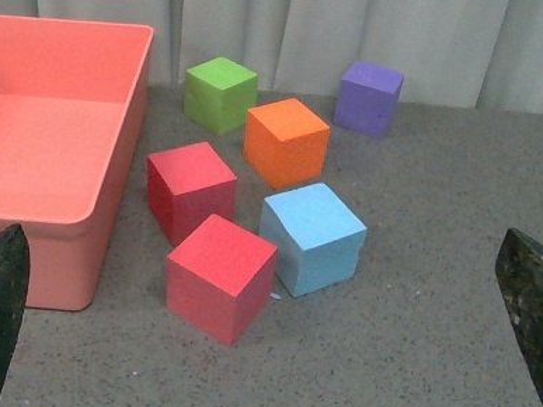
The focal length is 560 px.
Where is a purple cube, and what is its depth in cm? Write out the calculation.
Pixel: (371, 87)
Opposite edges: (357, 131), (377, 65)
Apparent size = √((377 − 357)² + (131 − 65)²) = 69 px
True size ≈ 8.2 cm
Depth = focal length × true size ÷ apparent size = 560 × 8.2 ÷ 69 = 66.6 cm
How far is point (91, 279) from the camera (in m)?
0.418
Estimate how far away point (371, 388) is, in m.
0.384
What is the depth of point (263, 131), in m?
0.556
